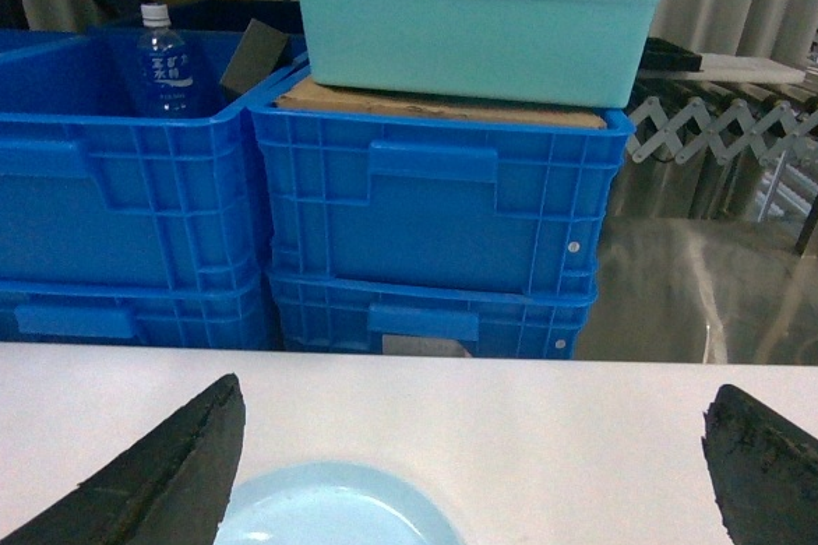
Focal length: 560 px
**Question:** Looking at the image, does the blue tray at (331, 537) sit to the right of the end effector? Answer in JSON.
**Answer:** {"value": false}

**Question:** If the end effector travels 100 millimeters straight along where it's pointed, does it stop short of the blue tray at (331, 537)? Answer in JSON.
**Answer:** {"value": true}

